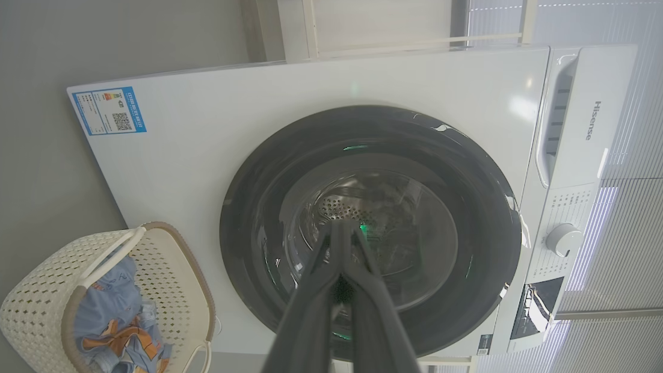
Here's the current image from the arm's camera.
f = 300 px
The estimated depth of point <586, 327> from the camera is 65 inches.
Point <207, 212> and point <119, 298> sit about 7 inches from each other.
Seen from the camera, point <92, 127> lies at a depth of 18 inches.
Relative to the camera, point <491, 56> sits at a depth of 15 inches.
